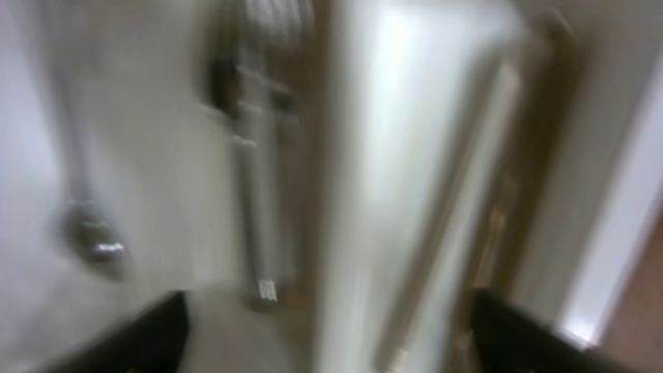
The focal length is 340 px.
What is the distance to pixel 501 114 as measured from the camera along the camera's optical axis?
0.155 m

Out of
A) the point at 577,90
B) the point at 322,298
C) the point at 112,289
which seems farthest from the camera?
the point at 112,289

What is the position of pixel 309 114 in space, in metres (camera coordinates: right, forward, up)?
(-0.012, 0.168, 0.036)

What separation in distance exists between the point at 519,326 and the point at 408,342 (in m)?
0.158

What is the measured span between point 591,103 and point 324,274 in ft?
0.517

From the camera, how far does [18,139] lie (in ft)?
0.653

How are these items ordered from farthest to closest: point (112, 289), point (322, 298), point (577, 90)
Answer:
point (112, 289) → point (322, 298) → point (577, 90)

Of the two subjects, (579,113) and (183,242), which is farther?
(183,242)

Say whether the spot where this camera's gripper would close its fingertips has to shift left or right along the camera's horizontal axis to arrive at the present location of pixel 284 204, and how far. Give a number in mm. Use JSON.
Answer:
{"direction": "left", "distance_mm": 26}

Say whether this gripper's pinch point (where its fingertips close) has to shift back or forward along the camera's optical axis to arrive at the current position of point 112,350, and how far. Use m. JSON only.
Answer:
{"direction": "back", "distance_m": 0.034}

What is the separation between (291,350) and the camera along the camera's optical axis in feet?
0.741

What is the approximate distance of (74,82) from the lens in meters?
0.183

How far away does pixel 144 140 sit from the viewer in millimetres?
186

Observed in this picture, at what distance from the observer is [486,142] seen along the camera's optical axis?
0.161m

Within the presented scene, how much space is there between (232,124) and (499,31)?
133 millimetres

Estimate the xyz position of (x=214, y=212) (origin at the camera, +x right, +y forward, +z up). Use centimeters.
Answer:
(-7.0, 19.9, -1.5)

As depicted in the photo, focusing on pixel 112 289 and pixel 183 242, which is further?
pixel 112 289

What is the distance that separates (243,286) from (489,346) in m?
0.169

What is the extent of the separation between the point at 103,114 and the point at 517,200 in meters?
0.226

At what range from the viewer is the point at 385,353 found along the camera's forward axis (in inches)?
8.52

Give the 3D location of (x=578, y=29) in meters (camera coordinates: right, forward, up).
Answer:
(0.101, 0.137, 0.065)

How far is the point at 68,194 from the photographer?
20.9 cm

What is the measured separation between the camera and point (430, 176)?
0.562 feet

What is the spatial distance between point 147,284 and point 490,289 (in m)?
0.218

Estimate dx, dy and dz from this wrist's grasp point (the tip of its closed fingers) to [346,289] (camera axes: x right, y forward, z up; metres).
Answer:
(0.009, 0.106, -0.027)

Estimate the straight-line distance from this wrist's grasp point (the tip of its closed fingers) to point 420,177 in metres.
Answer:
0.097
